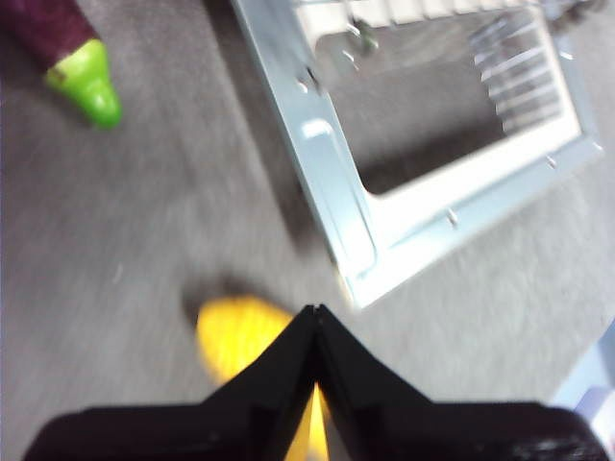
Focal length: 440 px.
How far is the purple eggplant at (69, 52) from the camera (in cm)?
18.3
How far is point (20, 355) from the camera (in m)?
0.171
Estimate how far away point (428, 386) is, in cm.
29.1
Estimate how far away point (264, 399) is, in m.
0.079
